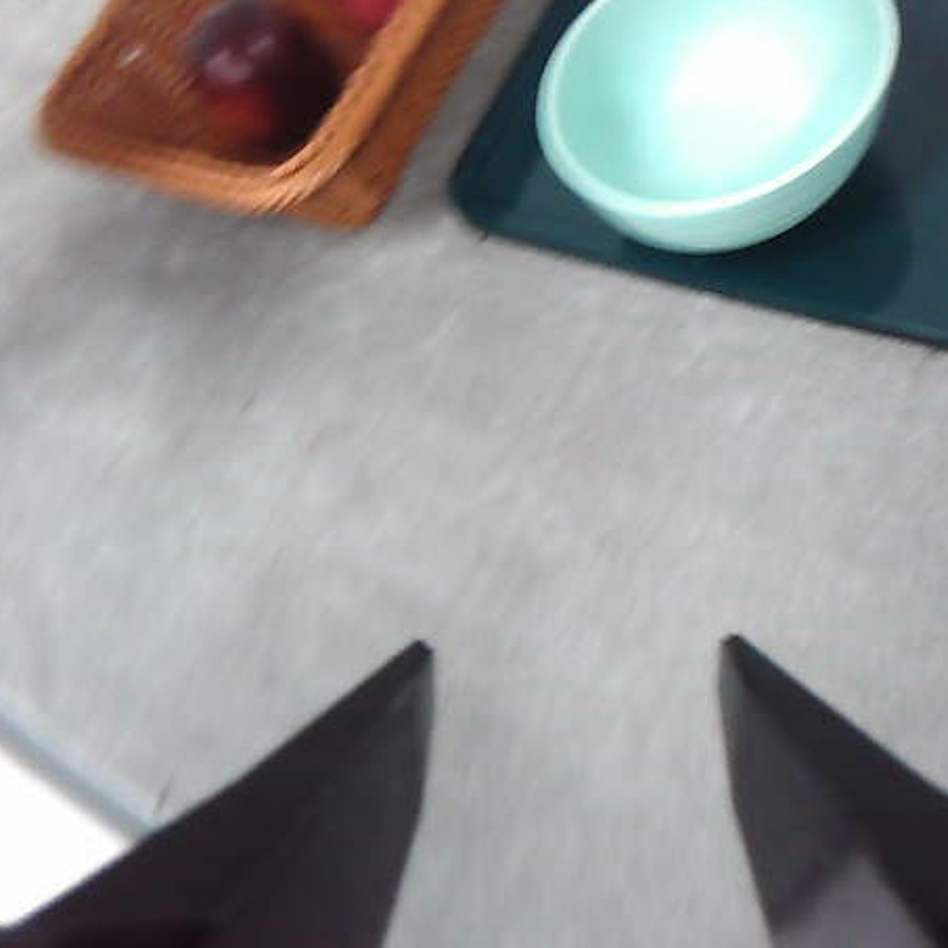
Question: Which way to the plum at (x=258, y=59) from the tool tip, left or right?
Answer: Left.

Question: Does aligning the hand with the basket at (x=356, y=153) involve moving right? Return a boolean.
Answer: False

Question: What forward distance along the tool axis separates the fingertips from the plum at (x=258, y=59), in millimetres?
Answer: 349 mm more.

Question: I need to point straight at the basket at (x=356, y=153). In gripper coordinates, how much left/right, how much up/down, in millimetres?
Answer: It's 89 mm left and 42 mm up.

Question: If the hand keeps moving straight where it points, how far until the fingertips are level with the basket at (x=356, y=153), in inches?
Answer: The basket at (x=356, y=153): 11.9 in.

